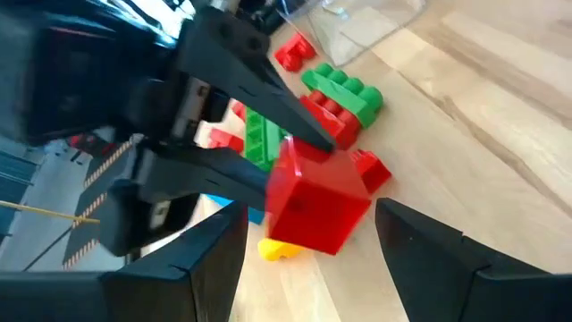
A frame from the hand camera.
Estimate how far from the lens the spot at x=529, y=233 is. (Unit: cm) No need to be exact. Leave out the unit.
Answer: 21
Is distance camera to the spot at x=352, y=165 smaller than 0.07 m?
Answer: nope
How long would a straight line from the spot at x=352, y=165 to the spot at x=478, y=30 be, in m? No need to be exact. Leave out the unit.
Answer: 0.29
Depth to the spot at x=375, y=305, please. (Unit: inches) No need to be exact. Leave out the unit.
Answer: 10
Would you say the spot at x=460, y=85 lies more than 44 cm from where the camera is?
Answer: nope
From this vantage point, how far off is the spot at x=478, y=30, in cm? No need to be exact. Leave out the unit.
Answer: 30
